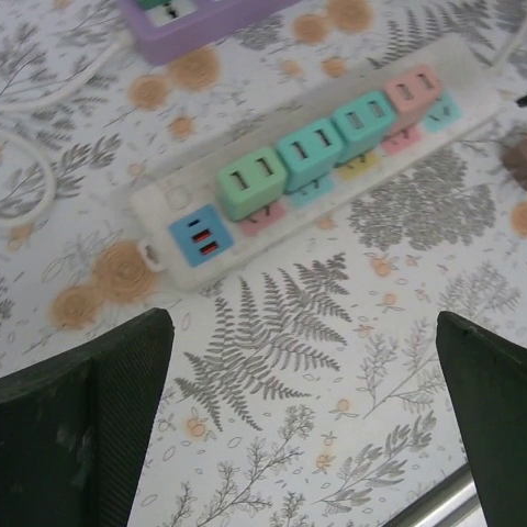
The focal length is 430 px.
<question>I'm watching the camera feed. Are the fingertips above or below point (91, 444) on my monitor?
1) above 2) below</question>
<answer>1</answer>
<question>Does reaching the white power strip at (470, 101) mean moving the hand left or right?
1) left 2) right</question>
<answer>2</answer>
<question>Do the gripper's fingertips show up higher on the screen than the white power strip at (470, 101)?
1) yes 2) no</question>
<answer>2</answer>
